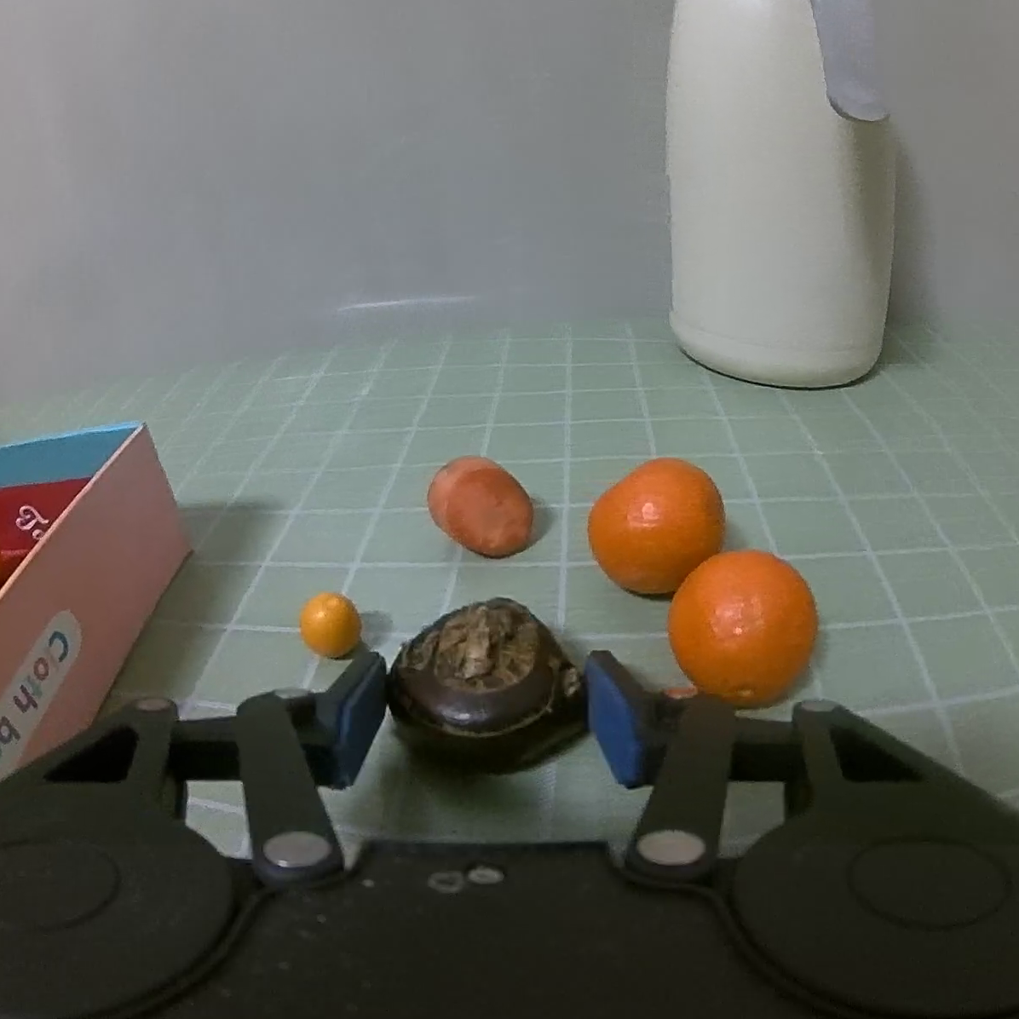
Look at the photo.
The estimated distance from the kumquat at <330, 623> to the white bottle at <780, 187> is twenty-six centimetres.
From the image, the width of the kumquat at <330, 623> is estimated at two centimetres.
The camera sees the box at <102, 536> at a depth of eighteen centimetres.
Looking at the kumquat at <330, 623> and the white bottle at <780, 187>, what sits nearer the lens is the kumquat.
